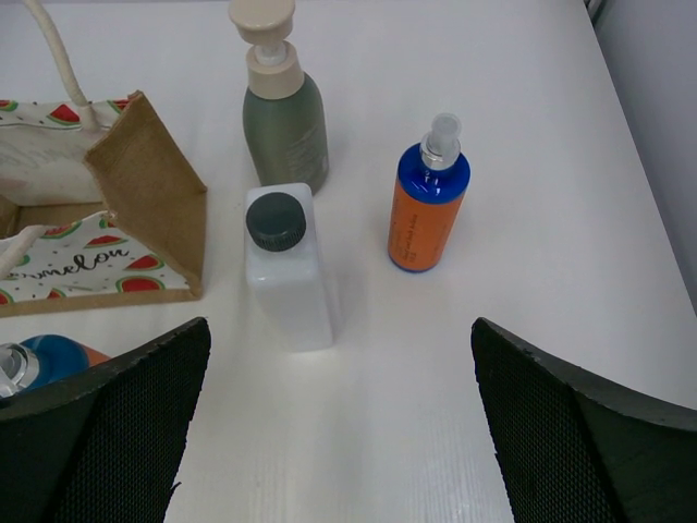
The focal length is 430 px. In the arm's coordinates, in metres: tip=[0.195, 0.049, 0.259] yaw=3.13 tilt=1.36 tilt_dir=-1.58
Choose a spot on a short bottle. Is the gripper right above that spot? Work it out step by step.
Short bottle: pixel (431, 184)
Going straight down, the gripper lands at: (350, 423)
Error right in the picture ≈ 0.063 m
Error up in the picture ≈ 0.148 m
Picture right, in the arm's axes = (cos(yaw), sin(yaw)) = (cos(3.13), sin(3.13)) = (-1.000, 0.012)
Picture up, in the arm's axes = (-sin(yaw), cos(yaw)) = (-0.012, -1.000)
Move = error right × picture right + error up × picture up = 0.063 × (-1.000, 0.012) + 0.148 × (-0.012, -1.000) = (-0.065, -0.147) m
Target = tip + move = (0.195, 0.049) + (-0.065, -0.147) = (0.130, -0.098) m
Distance to move = √((-0.065)² + (-0.147)²) = 0.161 m
Lined up (within 0.02 m)? 0.161 ≥ 0.02, so no
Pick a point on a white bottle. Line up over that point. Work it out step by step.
White bottle: pixel (284, 264)
Going straight down, the gripper lands at: (350, 423)
Error right in the picture ≈ -0.037 m
Error up in the picture ≈ 0.072 m
Picture right, in the arm's axes = (cos(yaw), sin(yaw)) = (cos(3.13), sin(3.13)) = (-1.000, 0.012)
Picture up, in the arm's axes = (-sin(yaw), cos(yaw)) = (-0.012, -1.000)
Move = error right × picture right + error up × picture up = -0.037 × (-1.000, 0.012) + 0.072 × (-0.012, -1.000) = (0.036, -0.072) m
Target = tip + move = (0.195, 0.049) + (0.036, -0.072) = (0.231, -0.023) m
Distance to move = √(0.036² + (-0.072)²) = 0.080 m
Lined up before the move (within 0.02 m)? 0.080 ≥ 0.02, so no
